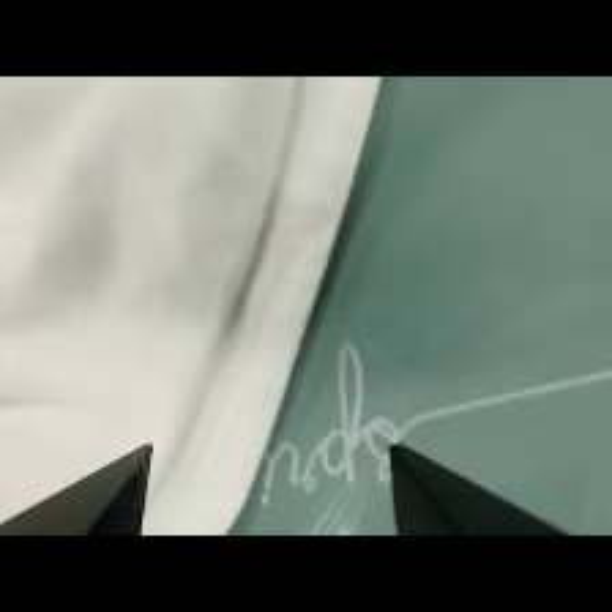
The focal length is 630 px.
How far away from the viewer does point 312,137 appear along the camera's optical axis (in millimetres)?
186

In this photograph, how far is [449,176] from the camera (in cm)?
17.4

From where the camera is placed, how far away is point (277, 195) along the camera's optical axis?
19.8 centimetres

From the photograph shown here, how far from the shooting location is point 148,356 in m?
0.247

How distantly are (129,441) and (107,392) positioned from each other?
0.023 meters

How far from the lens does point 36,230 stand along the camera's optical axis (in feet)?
0.809

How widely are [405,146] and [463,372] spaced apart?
6.9 cm

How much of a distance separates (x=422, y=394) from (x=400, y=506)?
0.036 m

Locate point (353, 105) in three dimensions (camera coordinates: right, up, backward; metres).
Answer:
(0.025, 0.067, -0.178)

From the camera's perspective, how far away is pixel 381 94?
0.571ft

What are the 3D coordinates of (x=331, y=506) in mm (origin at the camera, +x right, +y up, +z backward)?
(24, -62, -231)

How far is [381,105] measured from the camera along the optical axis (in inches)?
6.89

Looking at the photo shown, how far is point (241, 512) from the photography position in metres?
0.252

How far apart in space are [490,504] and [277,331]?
9.3 centimetres

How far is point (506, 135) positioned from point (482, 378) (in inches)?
2.72

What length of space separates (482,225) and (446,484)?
72 millimetres

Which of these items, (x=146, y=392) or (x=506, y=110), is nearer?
(x=506, y=110)

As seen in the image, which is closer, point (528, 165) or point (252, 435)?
point (528, 165)

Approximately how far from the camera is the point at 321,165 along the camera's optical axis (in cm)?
18.7

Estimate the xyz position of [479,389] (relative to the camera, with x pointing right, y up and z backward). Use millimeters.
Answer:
(64, -15, -189)
